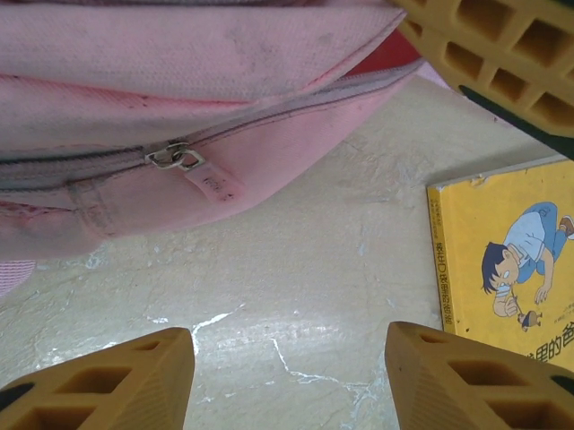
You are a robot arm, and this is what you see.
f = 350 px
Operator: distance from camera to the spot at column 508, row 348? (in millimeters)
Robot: 255 millimeters
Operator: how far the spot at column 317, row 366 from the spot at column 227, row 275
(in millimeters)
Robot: 82 millimeters
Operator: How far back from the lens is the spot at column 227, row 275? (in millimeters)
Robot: 192 millimeters
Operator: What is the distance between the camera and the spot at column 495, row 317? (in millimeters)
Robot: 250 millimeters
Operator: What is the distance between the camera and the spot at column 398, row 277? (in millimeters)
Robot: 232 millimeters
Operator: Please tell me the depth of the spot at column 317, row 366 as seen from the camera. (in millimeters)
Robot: 215 millimeters
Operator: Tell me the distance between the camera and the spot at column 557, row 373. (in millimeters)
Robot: 65 millimeters
